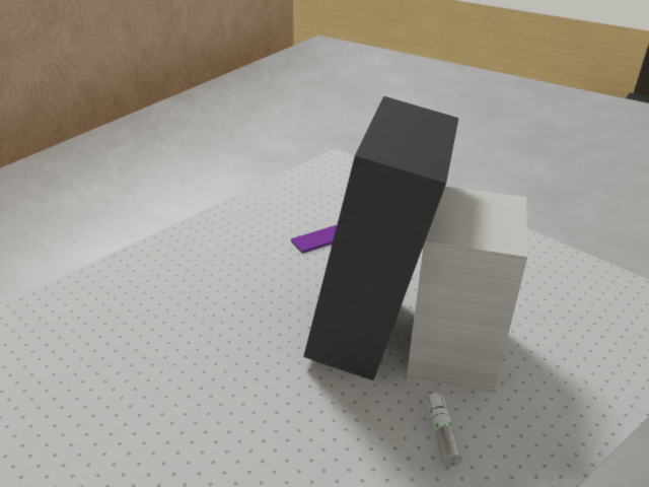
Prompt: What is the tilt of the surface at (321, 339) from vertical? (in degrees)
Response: 0 deg

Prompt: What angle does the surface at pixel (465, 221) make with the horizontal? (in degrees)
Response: 0 deg

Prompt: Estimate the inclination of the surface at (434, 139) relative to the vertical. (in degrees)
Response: 79 deg

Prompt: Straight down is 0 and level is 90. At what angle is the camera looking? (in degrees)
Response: 55 deg

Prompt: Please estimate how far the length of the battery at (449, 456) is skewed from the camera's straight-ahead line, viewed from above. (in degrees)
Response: 4 deg

